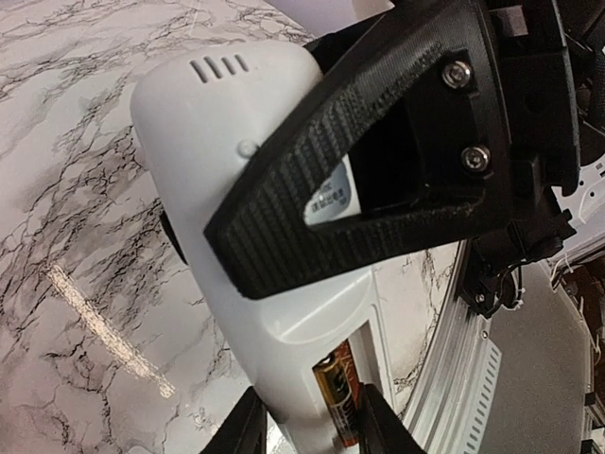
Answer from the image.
Compute the depth of the spot at pixel (466,312) in camera coordinates. Measure in centimetres. Round it.
about 35 centimetres
Which is further into the scene, the spot at pixel (545,217) or the spot at pixel (87,68)?
the spot at pixel (545,217)
Which is farther from the spot the photo was taken from, the spot at pixel (362,91) or the spot at pixel (531,396)?
the spot at pixel (531,396)
camera to the spot at pixel (551,89) distance pls
Measure in centimetres. Round it.
about 6 centimetres
What depth would a depth sensor at the camera report for the spot at pixel (223,432)? Measure in centimetres. Round it.
about 6 centimetres
